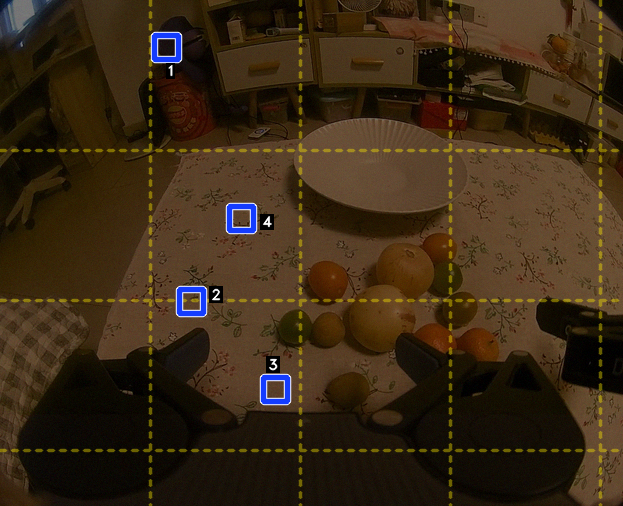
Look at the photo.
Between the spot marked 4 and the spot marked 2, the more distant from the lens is the spot marked 4.
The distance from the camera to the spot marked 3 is 0.209 m.
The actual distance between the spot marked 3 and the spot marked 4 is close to 0.198 m.
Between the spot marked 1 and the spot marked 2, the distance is 1.134 m.
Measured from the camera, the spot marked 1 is 0.804 m away.
